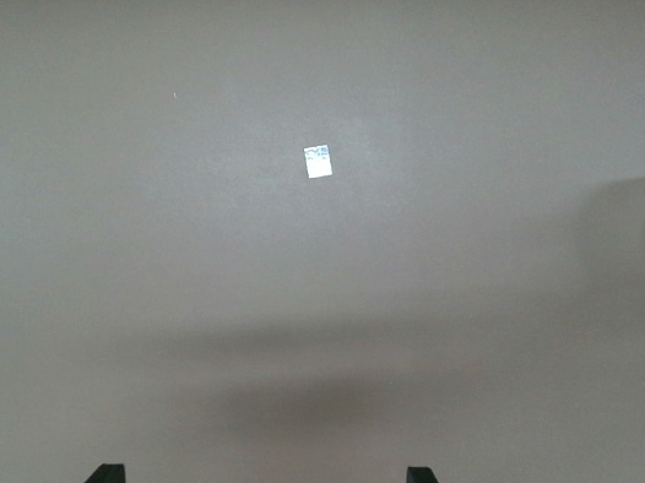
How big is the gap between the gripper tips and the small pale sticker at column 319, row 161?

I'd put it at 15.0in.

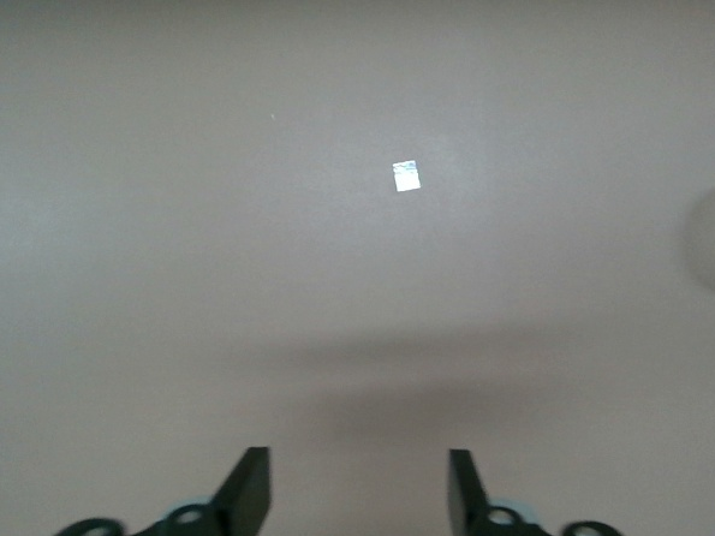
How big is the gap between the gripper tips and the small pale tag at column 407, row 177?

I'd put it at 15.6in.

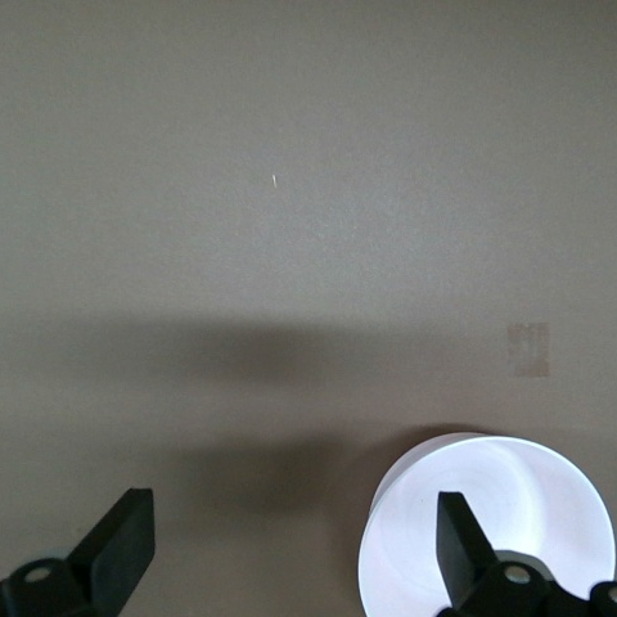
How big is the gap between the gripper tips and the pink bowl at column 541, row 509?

I'd put it at 6.5in.

